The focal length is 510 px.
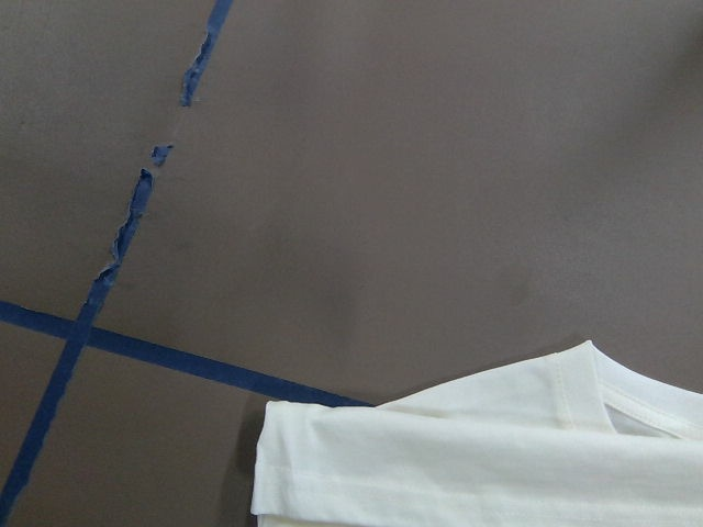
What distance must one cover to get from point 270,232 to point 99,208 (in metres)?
0.095

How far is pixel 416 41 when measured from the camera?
13.23 inches

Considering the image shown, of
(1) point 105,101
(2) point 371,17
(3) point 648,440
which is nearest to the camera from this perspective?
(3) point 648,440

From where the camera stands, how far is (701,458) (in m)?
0.267

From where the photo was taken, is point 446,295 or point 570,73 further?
point 570,73

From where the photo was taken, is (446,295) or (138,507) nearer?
(138,507)

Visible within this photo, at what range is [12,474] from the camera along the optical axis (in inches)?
9.52

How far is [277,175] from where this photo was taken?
299 millimetres

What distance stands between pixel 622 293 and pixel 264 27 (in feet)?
0.900

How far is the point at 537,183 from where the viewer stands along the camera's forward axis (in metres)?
0.314

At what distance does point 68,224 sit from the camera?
11.00 inches

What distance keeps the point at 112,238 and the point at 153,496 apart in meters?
0.135

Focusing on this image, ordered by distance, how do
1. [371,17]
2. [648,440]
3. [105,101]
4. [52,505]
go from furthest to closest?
1. [371,17]
2. [105,101]
3. [648,440]
4. [52,505]

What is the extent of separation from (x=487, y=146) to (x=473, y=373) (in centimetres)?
14.0

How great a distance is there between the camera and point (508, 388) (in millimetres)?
275

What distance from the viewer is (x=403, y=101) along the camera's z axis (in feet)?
1.056

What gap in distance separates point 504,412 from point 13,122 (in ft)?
1.051

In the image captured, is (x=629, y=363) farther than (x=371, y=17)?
No

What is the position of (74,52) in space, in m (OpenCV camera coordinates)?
(-0.169, -0.131, 0.310)

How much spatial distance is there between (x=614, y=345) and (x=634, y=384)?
23 mm

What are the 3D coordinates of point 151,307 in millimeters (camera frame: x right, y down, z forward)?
(-106, 22, 270)

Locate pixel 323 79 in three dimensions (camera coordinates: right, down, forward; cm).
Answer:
(-1.8, -11.7, 32.1)

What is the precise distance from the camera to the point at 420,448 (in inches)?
10.33
